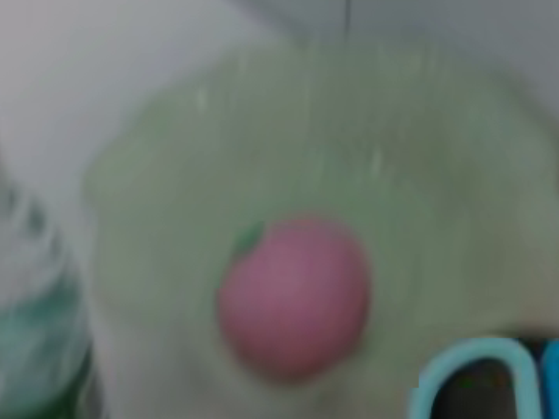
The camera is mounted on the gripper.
depth to the spot at pixel column 442, row 287 (centimetres):
44.3
the spot at pixel column 145, row 175 depth value (centimetres):
45.2
3D distance between the spot at pixel column 301, row 80 and the spot at pixel column 123, row 83 (centimetres):
13.9
direct distance the spot at pixel column 346, row 125–the spot at pixel column 442, row 287 (centimetres):
10.7
greater camera distance (the spot at pixel column 10, row 189, the spot at pixel column 301, row 80):
spot at pixel column 301, row 80
lens-to-spot at pixel column 123, row 83 distance (centimetres):
58.2
